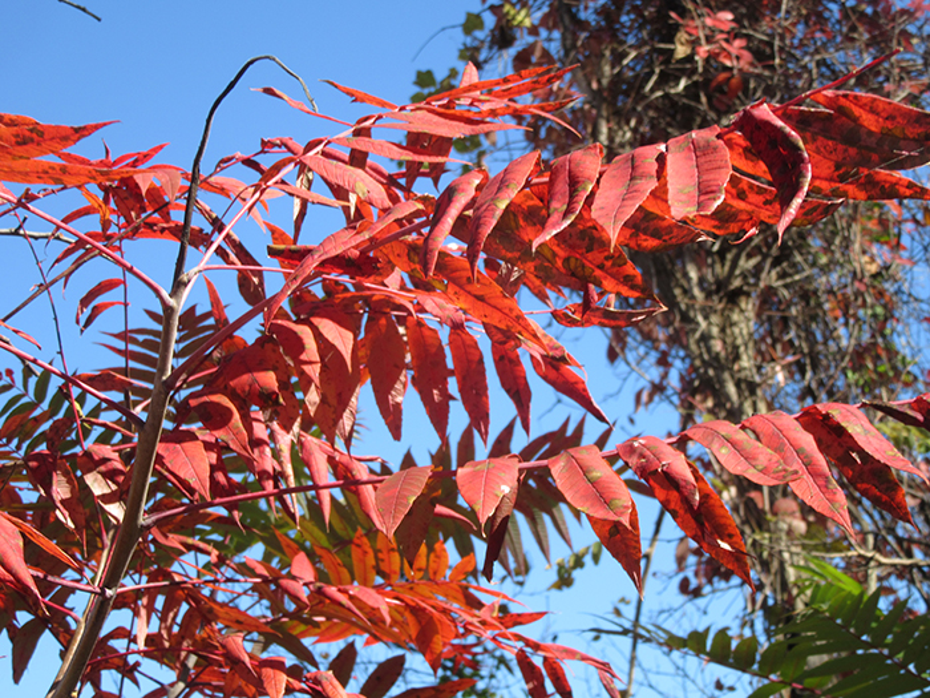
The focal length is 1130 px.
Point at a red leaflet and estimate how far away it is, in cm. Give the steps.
Position in the image: (688, 500)
Opposite edges: (634, 439), (753, 588)
Size in the image = √((753 - 634)² + (588 - 439)²) = 191 px
Real size ≈ 8.2 cm
Depth = focal length · real size / size in the image = 1130 · 8.2 / 191 = 48.5 cm
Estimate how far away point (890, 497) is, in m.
0.505
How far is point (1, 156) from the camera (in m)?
0.488
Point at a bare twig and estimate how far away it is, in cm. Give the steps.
Position in the image: (205, 146)
Opposite edges: (173, 285), (266, 56)
Size in the image = √((266 - 173)² + (285 - 56)²) = 247 px
Real size ≈ 11.9 cm
Depth = focal length · real size / size in the image = 1130 · 11.9 / 247 = 54.4 cm
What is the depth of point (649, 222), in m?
0.465
